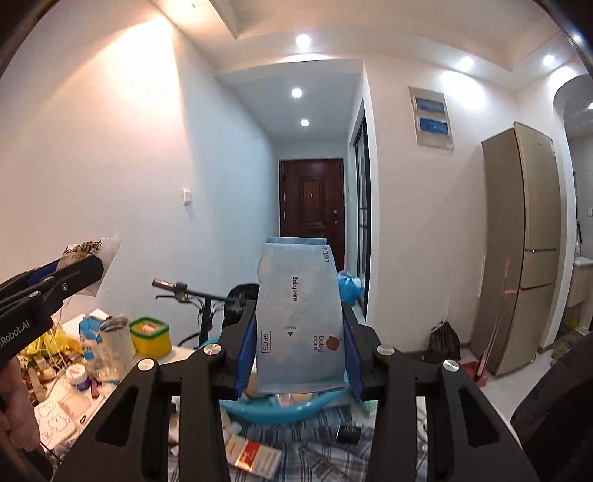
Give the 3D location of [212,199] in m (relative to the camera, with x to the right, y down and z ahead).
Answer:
(-0.661, -0.384, 1.710)

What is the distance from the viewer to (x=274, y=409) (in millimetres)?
278

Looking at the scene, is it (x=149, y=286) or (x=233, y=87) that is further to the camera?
(x=233, y=87)

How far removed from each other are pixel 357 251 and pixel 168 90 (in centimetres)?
289.8

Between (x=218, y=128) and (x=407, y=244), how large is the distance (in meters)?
1.763

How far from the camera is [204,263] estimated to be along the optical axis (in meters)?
1.593

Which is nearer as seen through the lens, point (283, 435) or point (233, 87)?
point (283, 435)

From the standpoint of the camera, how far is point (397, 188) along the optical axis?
138.7 centimetres

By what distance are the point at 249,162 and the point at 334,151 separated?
77.91 inches

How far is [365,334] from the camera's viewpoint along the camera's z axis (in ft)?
0.268

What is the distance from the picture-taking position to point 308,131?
320.1 cm

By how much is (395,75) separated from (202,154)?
1.608 metres

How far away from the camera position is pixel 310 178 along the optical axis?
4021 millimetres

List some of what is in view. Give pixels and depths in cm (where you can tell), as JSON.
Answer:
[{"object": "grey-blue Babycare wipes pack", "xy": [300, 323], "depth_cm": 9.6}, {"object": "metal cup", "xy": [117, 341], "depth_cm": 34.5}, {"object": "checked cloth", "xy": [319, 456]}, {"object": "red-and-white box", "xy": [252, 456]}, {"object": "snack packet", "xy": [107, 252]}, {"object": "yellow-green tub", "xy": [150, 334], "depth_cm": 49.4}]

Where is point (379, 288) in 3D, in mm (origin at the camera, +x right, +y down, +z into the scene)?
(585, 284, 1497)

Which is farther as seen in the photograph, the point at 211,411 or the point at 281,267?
the point at 281,267

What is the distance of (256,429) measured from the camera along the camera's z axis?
12.45 inches

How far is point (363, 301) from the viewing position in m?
2.563
